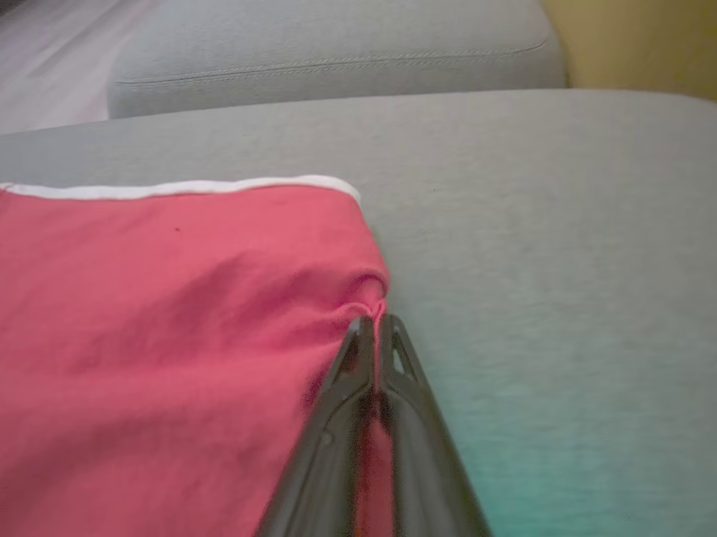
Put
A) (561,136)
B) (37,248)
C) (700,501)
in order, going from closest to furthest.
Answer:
(700,501) < (37,248) < (561,136)

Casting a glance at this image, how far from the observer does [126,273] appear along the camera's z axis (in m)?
0.175

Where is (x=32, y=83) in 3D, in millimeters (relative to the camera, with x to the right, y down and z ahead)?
(-1263, -720, 1471)

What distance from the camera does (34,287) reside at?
6.80 inches

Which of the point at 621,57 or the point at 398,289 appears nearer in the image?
the point at 398,289

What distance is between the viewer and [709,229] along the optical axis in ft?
0.566

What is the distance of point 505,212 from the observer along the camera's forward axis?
190mm

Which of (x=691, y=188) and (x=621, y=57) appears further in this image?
(x=621, y=57)

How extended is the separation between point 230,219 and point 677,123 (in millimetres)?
283

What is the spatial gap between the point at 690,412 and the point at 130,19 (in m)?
2.392

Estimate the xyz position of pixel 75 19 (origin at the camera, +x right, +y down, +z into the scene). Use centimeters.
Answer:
(-144.5, -127.1, 195.0)

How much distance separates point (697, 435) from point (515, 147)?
6.80 inches

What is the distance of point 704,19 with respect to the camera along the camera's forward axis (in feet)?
1.033

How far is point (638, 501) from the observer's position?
0.105m

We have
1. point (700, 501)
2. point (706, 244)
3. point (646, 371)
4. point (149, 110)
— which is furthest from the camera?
point (149, 110)

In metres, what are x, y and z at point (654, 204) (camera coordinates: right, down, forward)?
(0.154, -0.033, 0.186)

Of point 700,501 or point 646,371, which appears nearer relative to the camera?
point 700,501

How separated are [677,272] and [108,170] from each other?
0.334 meters

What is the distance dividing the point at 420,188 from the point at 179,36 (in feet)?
1.491

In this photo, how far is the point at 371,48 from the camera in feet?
1.368

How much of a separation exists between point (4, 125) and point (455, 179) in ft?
5.507

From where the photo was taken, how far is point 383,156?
0.754 feet

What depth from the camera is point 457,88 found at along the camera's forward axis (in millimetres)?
409
